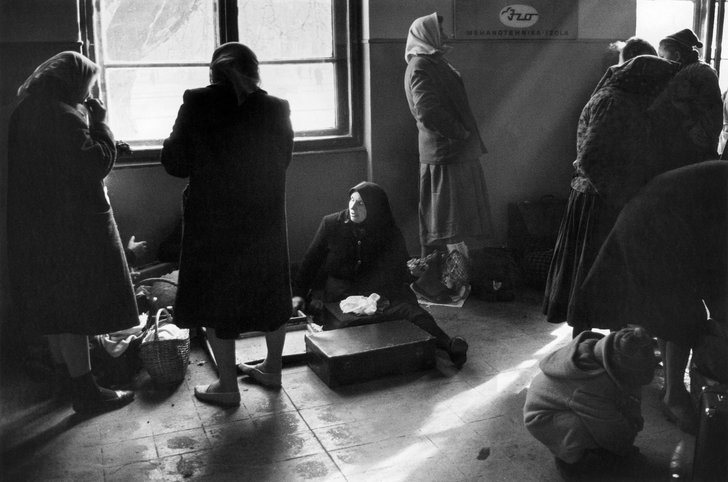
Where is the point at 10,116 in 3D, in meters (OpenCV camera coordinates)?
(-1.68, -0.59, 3.42)

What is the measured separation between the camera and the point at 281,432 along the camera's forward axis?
3.44 metres

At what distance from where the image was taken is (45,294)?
11.4ft

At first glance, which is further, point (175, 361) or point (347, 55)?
point (347, 55)

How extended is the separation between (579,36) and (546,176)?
1282mm

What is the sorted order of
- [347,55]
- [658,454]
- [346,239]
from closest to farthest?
[658,454], [346,239], [347,55]

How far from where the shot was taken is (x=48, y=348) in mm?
4172

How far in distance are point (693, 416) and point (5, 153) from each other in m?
4.14

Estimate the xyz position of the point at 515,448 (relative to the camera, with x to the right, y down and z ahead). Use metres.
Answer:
(0.68, 0.93, 3.24)

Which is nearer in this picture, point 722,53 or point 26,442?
point 26,442

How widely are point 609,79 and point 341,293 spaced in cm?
229

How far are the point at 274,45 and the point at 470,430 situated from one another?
11.5 feet

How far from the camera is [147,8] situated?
5.22 meters

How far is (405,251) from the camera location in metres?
4.99

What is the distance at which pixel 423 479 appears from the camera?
2.98 meters

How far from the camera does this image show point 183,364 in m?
4.04

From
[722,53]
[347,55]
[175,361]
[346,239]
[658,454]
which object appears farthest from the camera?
[722,53]

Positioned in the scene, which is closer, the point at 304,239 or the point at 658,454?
the point at 658,454

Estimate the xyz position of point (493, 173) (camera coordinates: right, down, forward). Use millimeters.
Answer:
(1149, -596, 6383)

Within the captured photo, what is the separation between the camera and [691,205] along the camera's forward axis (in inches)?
122

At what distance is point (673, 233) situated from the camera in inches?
124

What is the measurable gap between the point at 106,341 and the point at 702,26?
658 centimetres

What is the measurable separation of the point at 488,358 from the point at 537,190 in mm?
2617
